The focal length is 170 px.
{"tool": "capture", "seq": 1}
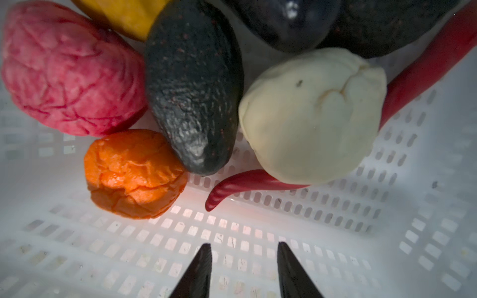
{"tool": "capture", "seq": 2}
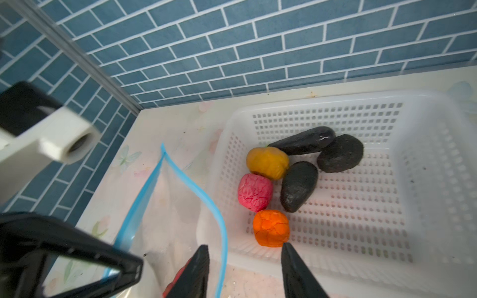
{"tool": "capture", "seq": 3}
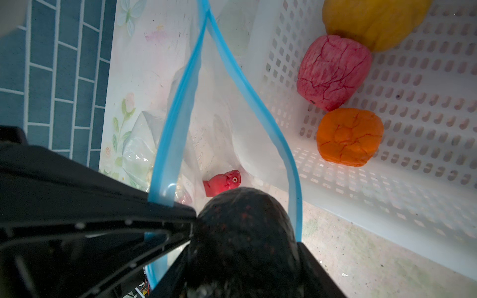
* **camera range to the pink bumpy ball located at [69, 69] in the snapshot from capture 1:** 3.3 in
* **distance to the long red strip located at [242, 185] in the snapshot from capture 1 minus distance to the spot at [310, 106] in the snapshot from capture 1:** 2.4 in
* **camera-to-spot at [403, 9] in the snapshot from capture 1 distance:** 2.8 in
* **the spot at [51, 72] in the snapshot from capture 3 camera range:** 15.7 in
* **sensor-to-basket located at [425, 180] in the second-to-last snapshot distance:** 9.9 in
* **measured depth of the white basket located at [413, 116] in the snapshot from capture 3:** 7.3 in
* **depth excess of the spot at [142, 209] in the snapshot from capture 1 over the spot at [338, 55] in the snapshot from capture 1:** 1.4 in
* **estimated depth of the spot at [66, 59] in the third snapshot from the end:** 3.3 in
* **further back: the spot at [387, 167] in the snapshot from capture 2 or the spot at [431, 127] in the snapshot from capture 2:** The spot at [387, 167] in the snapshot from capture 2
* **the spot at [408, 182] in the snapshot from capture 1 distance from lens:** 5.6 in
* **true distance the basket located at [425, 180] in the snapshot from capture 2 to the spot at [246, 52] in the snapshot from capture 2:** 17.5 in
